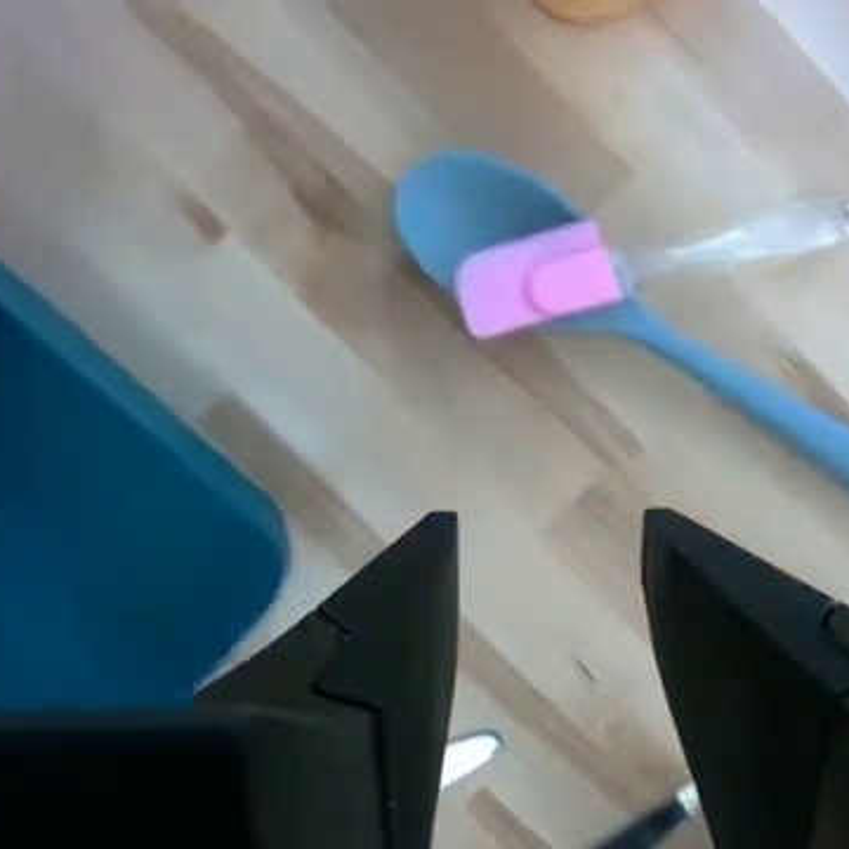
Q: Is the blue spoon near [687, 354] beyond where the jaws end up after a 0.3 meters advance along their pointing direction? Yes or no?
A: no
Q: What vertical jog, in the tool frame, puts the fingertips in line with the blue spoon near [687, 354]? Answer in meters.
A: down: 0.027 meters
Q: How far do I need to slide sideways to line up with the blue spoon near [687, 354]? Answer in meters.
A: right: 0.067 meters
